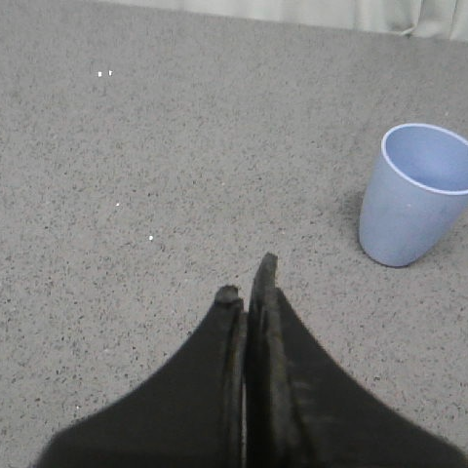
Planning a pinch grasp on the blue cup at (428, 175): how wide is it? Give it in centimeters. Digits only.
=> 7.2
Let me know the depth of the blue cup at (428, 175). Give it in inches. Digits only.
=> 15.9
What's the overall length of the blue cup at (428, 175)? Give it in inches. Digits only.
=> 4.6
